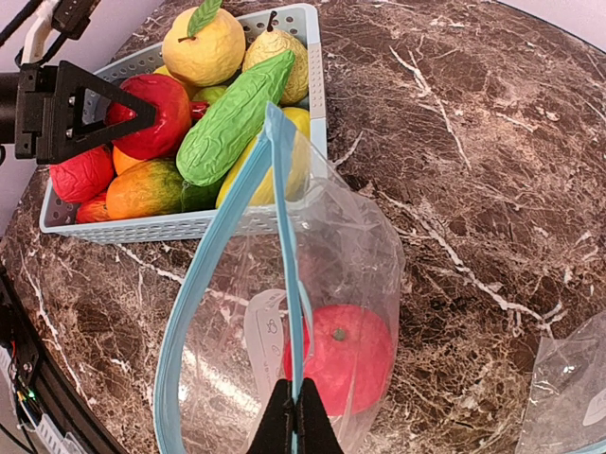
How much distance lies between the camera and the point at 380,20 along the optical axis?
0.334 meters

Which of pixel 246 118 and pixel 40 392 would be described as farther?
pixel 40 392

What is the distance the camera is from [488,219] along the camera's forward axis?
0.796 feet

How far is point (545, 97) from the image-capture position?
0.836 feet

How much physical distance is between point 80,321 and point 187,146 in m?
0.265

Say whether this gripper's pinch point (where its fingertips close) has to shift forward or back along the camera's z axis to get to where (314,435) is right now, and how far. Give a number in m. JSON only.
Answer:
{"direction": "back", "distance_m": 0.031}

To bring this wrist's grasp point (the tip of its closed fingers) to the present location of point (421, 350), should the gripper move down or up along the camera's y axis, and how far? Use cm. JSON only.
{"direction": "down", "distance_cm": 4.4}

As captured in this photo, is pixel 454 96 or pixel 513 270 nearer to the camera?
pixel 513 270

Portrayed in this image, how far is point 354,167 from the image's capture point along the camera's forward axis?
28.6 cm

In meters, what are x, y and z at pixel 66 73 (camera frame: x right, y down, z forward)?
(-0.142, -0.096, 0.152)

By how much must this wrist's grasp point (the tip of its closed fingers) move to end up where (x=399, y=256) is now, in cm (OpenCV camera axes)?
(8.4, -2.8, 15.7)

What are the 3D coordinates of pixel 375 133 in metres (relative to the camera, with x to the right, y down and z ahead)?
(0.076, -0.088, 0.291)

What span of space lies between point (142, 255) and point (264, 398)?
0.191 metres

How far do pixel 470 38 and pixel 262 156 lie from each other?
35.2 cm

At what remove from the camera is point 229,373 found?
259 mm

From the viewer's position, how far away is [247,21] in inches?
10.73

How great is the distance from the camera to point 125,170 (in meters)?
0.244

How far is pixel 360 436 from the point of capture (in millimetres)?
214

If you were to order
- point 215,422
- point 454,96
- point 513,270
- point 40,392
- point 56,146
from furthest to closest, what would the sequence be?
point 40,392
point 454,96
point 215,422
point 513,270
point 56,146

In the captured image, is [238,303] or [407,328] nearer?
[407,328]

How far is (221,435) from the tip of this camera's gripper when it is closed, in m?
0.210

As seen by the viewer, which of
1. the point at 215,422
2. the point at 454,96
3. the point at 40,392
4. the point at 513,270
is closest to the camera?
the point at 513,270

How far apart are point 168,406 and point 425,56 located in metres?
0.377

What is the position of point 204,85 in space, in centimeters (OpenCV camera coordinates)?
(-8.0, -12.7, 26.5)

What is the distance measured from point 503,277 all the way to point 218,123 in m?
0.254

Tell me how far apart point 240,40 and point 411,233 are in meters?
0.221

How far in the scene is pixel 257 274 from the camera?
279 mm
